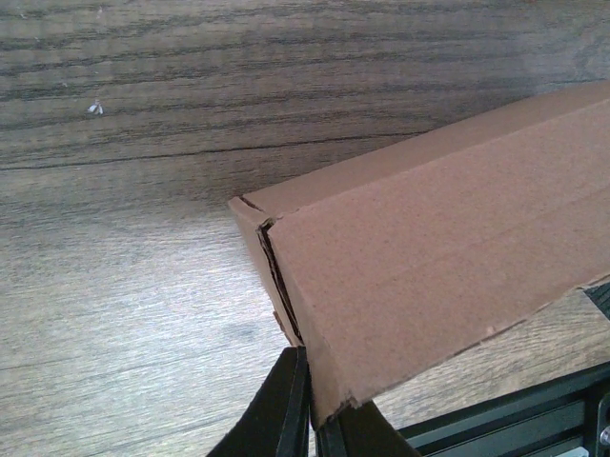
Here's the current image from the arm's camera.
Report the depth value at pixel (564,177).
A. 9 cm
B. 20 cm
A
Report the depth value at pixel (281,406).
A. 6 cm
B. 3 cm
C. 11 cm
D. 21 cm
A
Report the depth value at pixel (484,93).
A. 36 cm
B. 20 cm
B
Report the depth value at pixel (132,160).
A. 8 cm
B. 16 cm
B
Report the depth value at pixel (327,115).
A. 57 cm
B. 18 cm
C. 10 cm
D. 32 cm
B
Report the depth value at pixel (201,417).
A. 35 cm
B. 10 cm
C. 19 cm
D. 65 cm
C
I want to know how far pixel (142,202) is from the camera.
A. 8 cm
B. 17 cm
B
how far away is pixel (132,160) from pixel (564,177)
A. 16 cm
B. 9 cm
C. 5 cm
A
